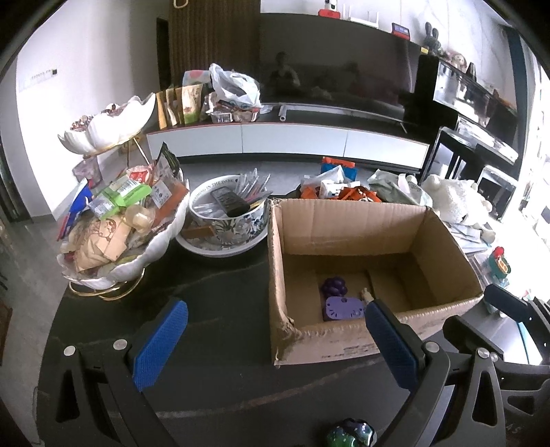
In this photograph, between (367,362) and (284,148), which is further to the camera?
(284,148)

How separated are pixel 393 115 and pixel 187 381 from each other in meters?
1.833

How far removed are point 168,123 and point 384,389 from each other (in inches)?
62.48

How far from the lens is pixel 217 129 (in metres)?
1.109

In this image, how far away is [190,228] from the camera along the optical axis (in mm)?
358

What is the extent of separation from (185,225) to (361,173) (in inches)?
49.89

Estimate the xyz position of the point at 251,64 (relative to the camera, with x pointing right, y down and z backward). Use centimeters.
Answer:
(-15.8, -116.7, -106.1)

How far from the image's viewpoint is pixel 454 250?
195 millimetres

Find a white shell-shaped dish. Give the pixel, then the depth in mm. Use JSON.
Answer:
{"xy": [138, 265], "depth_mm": 227}

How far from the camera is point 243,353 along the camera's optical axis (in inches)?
9.88

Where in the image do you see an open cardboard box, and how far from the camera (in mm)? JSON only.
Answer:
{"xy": [344, 224], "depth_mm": 243}

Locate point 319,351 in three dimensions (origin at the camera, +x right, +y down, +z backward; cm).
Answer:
(4.1, 10.5, -17.6)

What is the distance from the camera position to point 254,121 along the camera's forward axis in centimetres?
111.0

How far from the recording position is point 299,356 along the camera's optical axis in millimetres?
187

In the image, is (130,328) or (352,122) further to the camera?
(352,122)

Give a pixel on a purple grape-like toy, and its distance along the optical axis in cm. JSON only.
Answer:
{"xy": [333, 286], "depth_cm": 29.6}

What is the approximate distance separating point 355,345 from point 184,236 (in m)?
0.330

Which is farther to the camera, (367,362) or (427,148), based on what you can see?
(427,148)

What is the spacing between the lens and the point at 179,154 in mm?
1219

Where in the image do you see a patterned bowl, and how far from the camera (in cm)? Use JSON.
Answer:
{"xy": [227, 236], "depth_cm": 35.2}

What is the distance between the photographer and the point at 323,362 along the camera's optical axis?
0.242 metres
